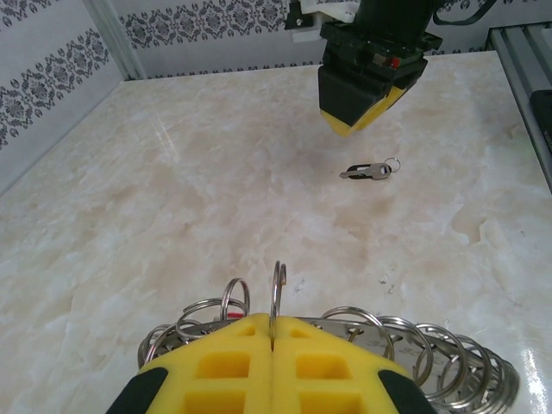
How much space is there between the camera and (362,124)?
330mm

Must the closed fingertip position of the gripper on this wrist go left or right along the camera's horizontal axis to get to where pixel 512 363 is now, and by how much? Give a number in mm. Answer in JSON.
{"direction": "right", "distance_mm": 164}

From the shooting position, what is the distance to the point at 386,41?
0.256 metres

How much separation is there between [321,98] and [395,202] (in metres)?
0.130

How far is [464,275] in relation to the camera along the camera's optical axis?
27.7 centimetres

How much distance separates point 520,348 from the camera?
0.232m

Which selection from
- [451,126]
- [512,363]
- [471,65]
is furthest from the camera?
[471,65]

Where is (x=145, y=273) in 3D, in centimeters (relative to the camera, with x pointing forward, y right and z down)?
(34.9, -12.9, 6.6)

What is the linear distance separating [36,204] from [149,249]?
0.232 m

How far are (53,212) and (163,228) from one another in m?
0.184

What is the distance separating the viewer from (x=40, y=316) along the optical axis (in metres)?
0.340

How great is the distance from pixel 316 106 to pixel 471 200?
26.0cm

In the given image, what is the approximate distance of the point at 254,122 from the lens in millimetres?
509

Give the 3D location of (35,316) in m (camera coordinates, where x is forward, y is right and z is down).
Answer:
(0.341, -0.238, 0.108)

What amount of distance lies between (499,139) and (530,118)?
0.053 m

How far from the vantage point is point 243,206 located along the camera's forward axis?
1.275ft

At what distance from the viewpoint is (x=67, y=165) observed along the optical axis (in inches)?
21.13

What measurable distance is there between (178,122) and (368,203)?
0.353 meters

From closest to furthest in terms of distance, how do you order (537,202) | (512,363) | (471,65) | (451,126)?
(512,363) < (537,202) < (451,126) < (471,65)

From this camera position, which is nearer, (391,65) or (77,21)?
(391,65)

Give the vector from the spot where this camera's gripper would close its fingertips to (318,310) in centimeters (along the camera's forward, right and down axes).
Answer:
(19.0, 4.0, 5.0)

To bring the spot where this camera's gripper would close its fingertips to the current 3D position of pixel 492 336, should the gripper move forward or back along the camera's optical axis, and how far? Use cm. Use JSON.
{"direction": "forward", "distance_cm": 14.7}

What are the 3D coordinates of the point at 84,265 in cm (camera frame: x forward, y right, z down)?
(37.7, -20.8, 6.2)

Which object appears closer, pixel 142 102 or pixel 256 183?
pixel 256 183

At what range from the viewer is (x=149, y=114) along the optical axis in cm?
60.1

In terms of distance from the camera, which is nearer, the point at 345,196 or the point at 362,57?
the point at 362,57

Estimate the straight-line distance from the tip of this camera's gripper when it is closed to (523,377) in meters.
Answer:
0.222
